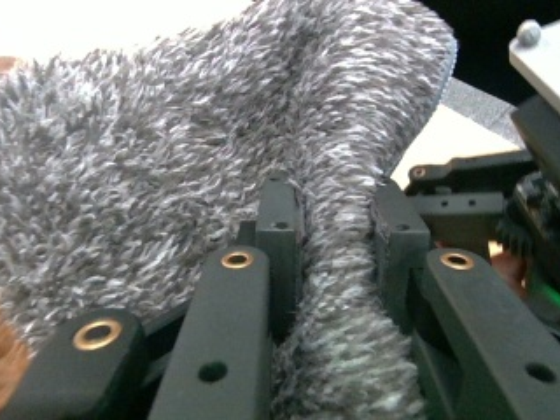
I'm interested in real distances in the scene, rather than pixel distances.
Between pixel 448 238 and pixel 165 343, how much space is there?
13.0 centimetres

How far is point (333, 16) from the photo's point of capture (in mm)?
109

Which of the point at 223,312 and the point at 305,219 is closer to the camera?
the point at 223,312

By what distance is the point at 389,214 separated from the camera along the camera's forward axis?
0.281 feet

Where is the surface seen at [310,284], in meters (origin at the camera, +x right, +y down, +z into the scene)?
(0.007, 0.017, 0.088)

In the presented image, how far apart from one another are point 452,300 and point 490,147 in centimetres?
28.1

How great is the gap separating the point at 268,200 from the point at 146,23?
0.363 metres

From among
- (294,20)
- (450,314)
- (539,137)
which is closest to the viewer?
(450,314)

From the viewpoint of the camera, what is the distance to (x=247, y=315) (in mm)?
62

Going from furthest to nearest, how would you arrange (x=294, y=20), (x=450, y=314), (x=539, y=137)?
(x=294, y=20) → (x=539, y=137) → (x=450, y=314)

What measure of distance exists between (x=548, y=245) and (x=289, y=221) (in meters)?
0.083

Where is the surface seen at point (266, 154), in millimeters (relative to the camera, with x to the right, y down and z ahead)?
(-4, -18, 122)

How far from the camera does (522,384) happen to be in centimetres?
4.7

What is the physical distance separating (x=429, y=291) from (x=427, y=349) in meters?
0.012

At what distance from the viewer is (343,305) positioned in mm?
83

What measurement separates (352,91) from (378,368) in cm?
6.8

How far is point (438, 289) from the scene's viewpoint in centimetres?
6.7

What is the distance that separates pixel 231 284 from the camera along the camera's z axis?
6.9 cm

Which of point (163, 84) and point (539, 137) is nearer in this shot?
point (539, 137)

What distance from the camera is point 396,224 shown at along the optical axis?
0.266ft

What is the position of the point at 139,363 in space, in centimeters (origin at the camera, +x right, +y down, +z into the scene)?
(-2.3, 2.5, 6.2)

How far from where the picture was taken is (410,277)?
0.261 ft

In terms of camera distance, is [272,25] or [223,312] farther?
[272,25]
